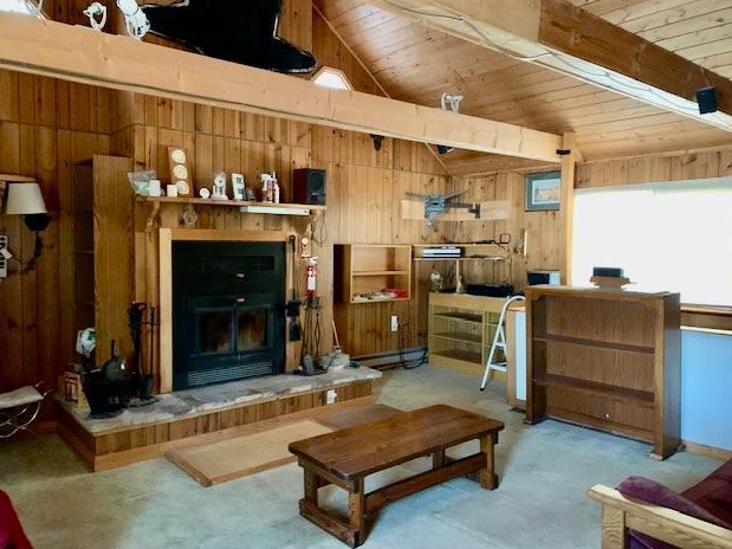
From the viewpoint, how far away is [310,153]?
5241mm

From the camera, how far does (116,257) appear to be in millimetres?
4036

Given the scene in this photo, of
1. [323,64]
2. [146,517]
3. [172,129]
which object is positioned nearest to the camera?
[146,517]

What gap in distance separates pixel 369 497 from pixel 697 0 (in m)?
3.53

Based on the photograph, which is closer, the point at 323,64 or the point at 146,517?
the point at 146,517

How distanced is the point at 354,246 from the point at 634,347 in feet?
9.54

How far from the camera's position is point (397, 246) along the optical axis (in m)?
6.25

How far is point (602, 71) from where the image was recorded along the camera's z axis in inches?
111

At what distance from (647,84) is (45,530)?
3.89 metres

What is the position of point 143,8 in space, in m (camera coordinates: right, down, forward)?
(-1.65, -1.98, 4.11)

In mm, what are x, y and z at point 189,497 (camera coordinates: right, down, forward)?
(-996, 1260, 3135)

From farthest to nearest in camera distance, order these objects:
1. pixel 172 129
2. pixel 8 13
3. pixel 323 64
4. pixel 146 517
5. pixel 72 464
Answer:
1. pixel 323 64
2. pixel 172 129
3. pixel 72 464
4. pixel 146 517
5. pixel 8 13

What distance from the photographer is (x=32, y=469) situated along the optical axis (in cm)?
352

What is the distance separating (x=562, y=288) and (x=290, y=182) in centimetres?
247

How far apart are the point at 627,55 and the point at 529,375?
252cm

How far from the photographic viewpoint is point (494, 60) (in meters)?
4.78

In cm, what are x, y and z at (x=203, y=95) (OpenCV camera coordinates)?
(-90, -100, 307)

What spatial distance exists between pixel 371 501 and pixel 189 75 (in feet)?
8.01

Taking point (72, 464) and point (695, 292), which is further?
point (695, 292)

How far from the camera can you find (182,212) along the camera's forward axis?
4.29 m

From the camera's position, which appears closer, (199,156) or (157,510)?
(157,510)

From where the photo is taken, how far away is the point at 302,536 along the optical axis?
272 centimetres

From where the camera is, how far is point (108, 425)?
352 centimetres
